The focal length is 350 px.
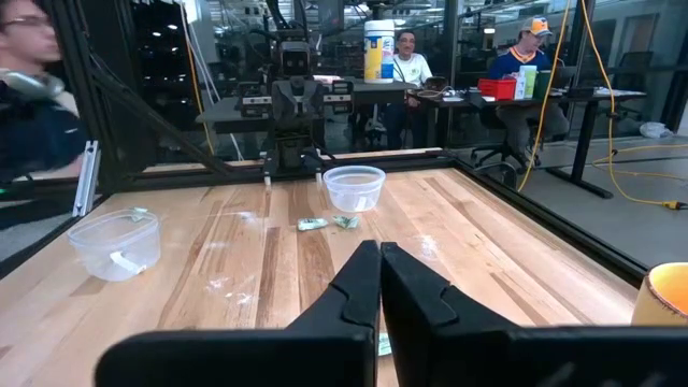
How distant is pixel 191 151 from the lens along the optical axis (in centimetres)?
68.4

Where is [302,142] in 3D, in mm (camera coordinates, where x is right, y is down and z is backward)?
(-99, -109, -726)

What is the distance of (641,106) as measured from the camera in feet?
14.708

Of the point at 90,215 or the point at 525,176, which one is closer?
the point at 90,215

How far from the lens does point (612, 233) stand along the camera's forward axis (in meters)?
2.169

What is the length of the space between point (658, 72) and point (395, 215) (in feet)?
18.489

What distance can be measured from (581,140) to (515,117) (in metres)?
0.559

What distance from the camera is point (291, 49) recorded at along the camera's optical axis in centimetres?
54.4

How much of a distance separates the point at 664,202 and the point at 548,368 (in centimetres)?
343.5

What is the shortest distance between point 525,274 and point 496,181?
0.294 meters

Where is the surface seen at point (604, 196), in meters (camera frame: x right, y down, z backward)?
(1.986, 0.012, -2.691)

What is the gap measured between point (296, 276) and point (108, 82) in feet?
1.698

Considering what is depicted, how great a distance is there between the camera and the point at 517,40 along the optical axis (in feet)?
9.088

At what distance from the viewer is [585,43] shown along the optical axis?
7.914ft

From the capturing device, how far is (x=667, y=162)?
3441mm

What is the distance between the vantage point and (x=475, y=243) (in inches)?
18.62

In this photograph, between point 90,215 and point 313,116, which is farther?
point 90,215

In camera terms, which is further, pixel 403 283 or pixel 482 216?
pixel 482 216

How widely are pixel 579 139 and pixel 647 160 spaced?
125.5 cm

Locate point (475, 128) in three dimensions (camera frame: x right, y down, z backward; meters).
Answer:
(1.332, -0.703, -3.688)

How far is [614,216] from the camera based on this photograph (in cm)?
239.2

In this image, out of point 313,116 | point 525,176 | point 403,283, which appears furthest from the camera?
point 525,176

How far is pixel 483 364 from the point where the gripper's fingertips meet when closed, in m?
0.068

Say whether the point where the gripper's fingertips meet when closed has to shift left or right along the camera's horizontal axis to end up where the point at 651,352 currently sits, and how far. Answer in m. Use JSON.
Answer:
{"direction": "right", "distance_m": 0.020}

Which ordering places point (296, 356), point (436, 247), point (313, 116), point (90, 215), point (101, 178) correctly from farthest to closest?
1. point (101, 178)
2. point (90, 215)
3. point (313, 116)
4. point (436, 247)
5. point (296, 356)

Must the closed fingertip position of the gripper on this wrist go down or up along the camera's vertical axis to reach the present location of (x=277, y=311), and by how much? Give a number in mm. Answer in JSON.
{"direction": "down", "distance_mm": 101}

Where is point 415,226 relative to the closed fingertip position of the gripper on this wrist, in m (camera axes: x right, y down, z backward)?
(0.088, 0.029, -0.417)
